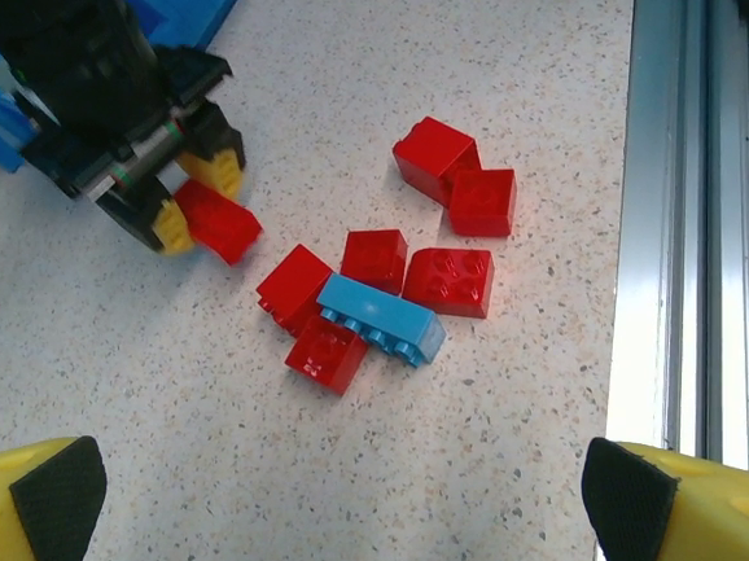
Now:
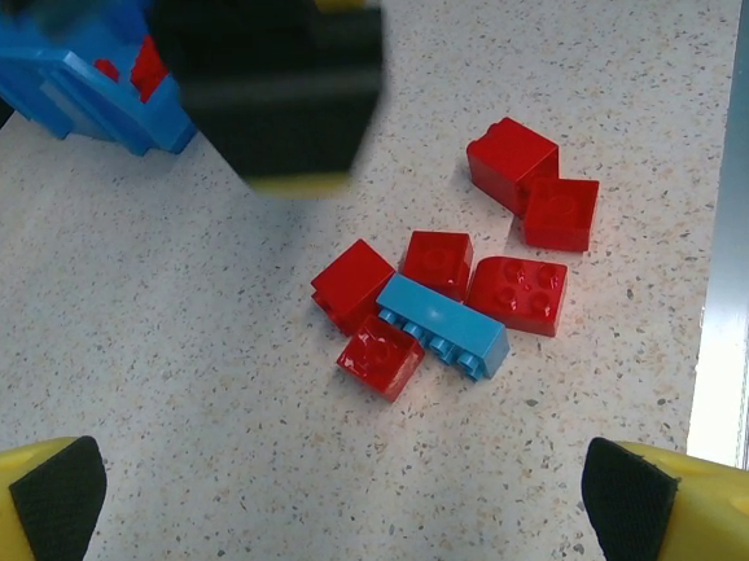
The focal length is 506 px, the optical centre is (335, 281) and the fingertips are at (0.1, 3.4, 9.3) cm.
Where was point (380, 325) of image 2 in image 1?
[323, 324]
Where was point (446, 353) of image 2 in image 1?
[385, 343]
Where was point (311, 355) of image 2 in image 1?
[264, 359]
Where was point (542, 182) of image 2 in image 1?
[464, 174]
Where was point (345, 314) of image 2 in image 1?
[289, 316]
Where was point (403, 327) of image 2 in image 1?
[344, 323]
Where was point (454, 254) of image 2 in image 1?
[387, 250]
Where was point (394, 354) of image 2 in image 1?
[339, 350]
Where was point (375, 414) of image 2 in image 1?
[327, 409]
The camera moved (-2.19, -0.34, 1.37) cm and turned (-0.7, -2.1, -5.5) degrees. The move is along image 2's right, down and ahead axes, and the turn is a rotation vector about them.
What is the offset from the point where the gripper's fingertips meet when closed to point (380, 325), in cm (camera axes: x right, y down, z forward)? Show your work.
Same point in image 1: (323, 324)
Lens distortion: small
With the camera's turn undone = (323, 324) rotated by (0.7, 2.1, 5.5) degrees = (338, 317)
Disparity in x = 338 - 380 = -42 px
Pixels from centre = 338 - 335 = 3 px
Depth = (focal length * move right - pixels from centre * move ahead) / disparity = (506 * (-2.19) - 3 * 1.37) / (-42) = (-1108.14 - 4.11) / (-42) = -1112.25 / (-42) = 26.5 cm
Right of the camera = (x - centre x) * depth / focal length = (380 - 335) * 26.5 / 506 = 2.4 cm
Down from the camera = (y - centre y) * depth / focal length = (325 - 281) * 26.5 / 506 = 2.3 cm
From the fingertips = (right, down, depth) - fingertips = (2.4, 2.3, 26.5) - (0.1, 3.4, 9.3) = (2.3, -1.1, 17.2) cm
Between the fingers? no
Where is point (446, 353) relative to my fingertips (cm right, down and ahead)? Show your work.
Same point in image 1: (385, 343)
Lens distortion: small
With the camera's turn undone = (385, 343) rotated by (0.7, 2.1, 5.5) degrees = (398, 342)
Disparity in x = 398 - 446 = -48 px
Pixels from centre = 398 - 335 = 63 px
Depth = (focal length * move right - pixels from centre * move ahead) / disparity = (506 * (-2.19) - 63 * 1.37) / (-48) = (-1108.14 - 86.31) / (-48) = -1194.45 / (-48) = 24.9 cm
Right of the camera = (x - centre x) * depth / focal length = (446 - 335) * 24.9 / 506 = 5.5 cm
Down from the camera = (y - centre y) * depth / focal length = (353 - 281) * 24.9 / 506 = 3.5 cm
From the fingertips = (right, down, depth) - fingertips = (5.5, 3.5, 24.9) - (0.1, 3.4, 9.3) = (5.4, 0.1, 15.6) cm
Between the fingers? no
